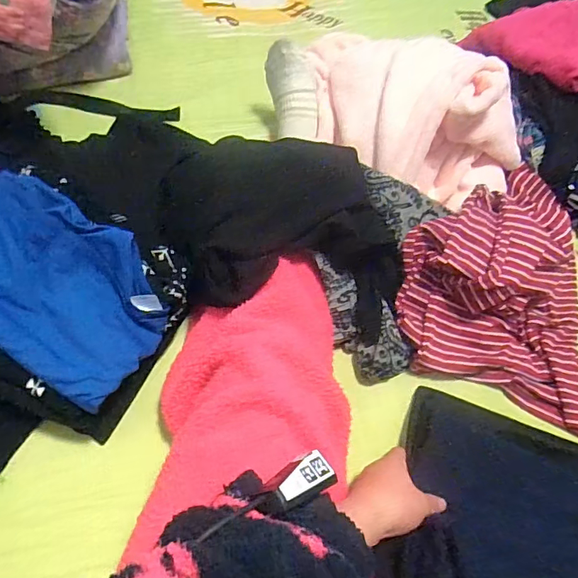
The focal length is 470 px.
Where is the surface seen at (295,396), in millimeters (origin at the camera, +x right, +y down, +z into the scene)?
(6, 99, 433)

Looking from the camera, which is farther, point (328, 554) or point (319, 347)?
point (319, 347)

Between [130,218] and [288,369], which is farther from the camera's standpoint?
[130,218]

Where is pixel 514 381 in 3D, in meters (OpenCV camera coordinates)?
(0.265, 0.109, 0.554)

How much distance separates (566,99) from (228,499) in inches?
27.36

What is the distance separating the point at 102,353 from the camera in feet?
1.590

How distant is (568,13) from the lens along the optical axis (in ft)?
2.381

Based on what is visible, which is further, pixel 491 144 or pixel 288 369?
pixel 491 144

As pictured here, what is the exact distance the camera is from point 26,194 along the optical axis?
1.647ft

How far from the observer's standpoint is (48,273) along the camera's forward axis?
49.9 centimetres

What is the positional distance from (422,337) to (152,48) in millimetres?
665

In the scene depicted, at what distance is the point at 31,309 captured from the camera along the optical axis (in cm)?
48.4

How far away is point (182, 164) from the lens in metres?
0.620

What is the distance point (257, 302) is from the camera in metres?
0.496

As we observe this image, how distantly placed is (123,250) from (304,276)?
201 millimetres

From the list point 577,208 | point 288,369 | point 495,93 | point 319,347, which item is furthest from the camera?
point 577,208

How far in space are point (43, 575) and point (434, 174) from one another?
0.617 meters

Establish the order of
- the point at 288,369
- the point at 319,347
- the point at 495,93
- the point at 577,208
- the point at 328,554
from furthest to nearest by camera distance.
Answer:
the point at 577,208 > the point at 495,93 > the point at 319,347 > the point at 288,369 > the point at 328,554

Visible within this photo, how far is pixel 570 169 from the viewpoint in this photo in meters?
0.641

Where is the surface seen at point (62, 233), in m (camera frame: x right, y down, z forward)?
(-0.245, -0.060, 0.509)

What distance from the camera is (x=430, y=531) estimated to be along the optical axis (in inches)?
17.05

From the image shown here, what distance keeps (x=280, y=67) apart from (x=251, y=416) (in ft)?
1.617

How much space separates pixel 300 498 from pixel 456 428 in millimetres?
251
